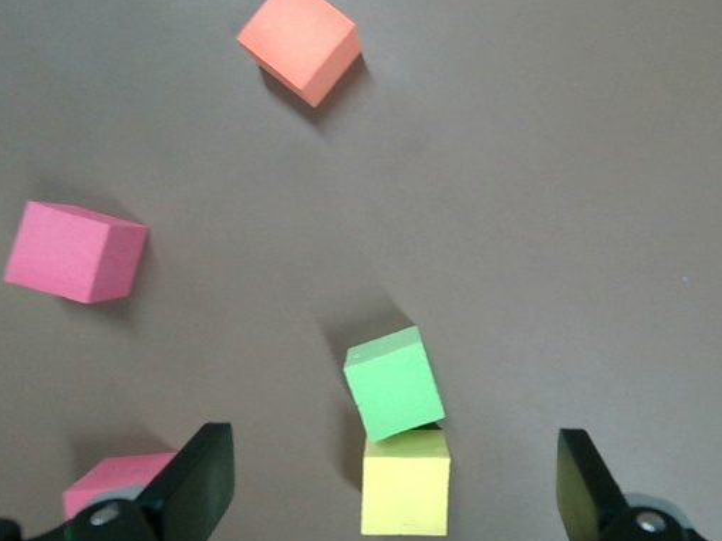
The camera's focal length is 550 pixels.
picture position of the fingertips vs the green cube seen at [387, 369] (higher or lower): Lower.
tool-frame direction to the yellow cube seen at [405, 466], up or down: Down.
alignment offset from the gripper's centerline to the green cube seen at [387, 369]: 2.2 centimetres left / 4.7 centimetres down.
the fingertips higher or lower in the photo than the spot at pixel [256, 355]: Lower.
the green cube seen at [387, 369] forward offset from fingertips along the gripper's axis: 23.5 centimetres.
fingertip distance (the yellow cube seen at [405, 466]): 25.8 centimetres.
